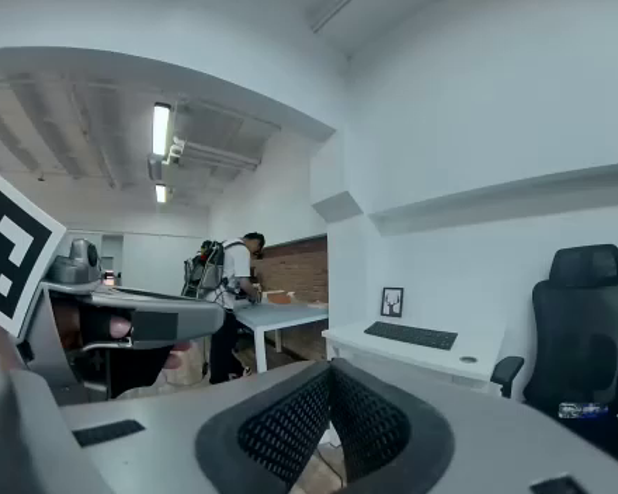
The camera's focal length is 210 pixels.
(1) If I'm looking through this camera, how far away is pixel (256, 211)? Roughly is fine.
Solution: approximately 3.2 meters
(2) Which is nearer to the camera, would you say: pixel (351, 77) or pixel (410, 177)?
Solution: pixel (410, 177)
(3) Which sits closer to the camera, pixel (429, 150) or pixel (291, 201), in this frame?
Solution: pixel (429, 150)
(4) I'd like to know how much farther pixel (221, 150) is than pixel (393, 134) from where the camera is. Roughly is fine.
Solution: approximately 1.7 meters
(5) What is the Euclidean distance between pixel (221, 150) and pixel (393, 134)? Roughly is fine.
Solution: approximately 2.7 meters
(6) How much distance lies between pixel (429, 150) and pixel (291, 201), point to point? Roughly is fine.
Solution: approximately 1.6 meters
